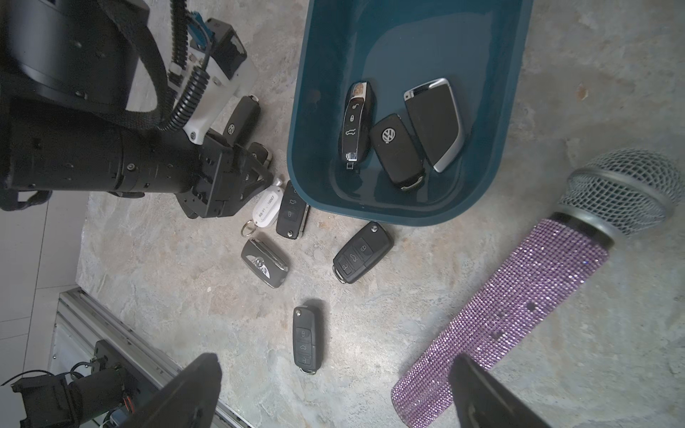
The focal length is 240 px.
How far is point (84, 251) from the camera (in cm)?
54.6
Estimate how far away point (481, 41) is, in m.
0.22
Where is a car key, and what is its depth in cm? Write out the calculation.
Pixel: (369, 244)
Opposite edges: (348, 241), (373, 266)
Apparent size = √((373 − 348)² + (266 − 241)²) = 35 px
True size ≈ 3.4 cm
Depth = focal length × true size / apparent size = 240 × 3.4 / 35 = 23.3 cm
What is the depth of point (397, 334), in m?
0.24
